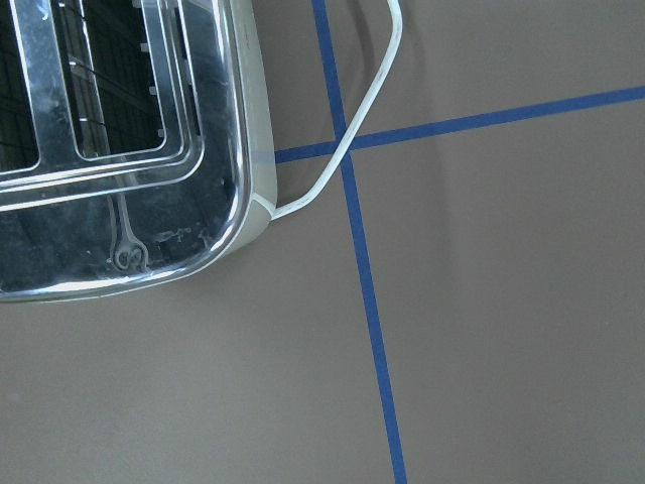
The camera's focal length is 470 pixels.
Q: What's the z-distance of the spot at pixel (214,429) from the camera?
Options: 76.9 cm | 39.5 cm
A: 39.5 cm
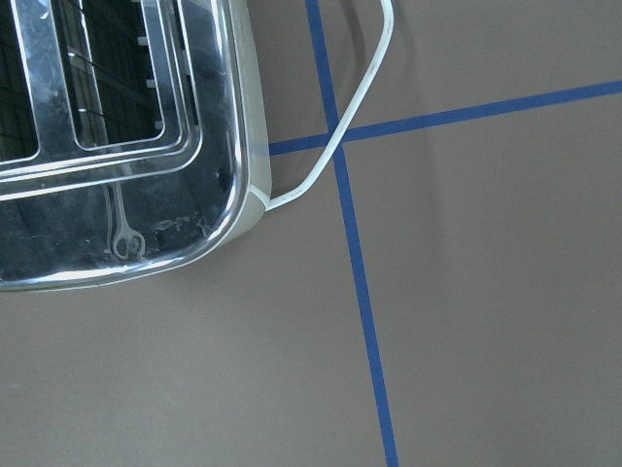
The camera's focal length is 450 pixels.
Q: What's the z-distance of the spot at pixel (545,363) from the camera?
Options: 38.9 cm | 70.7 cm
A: 38.9 cm
